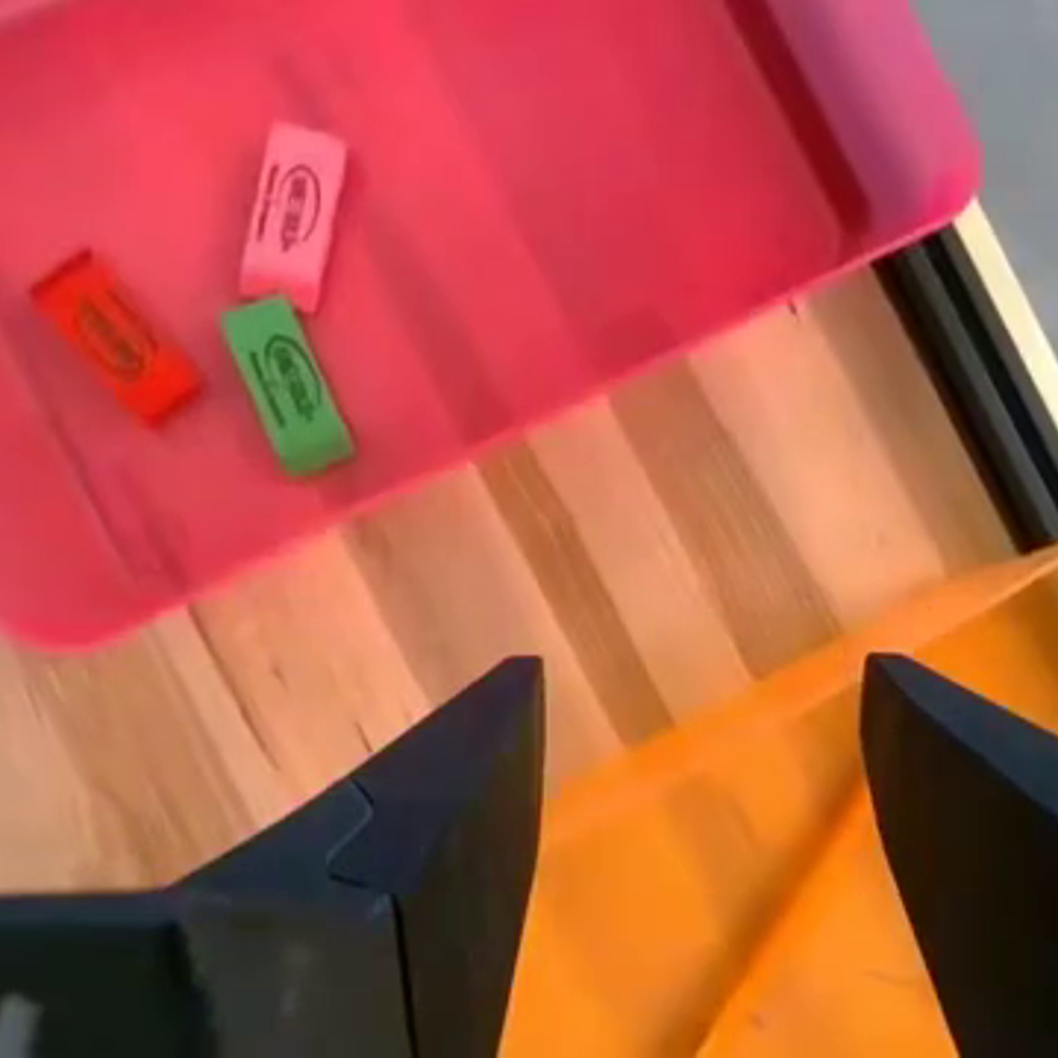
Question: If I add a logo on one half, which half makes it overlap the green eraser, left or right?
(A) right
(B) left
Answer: B

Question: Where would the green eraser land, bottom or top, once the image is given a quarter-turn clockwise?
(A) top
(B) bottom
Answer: A

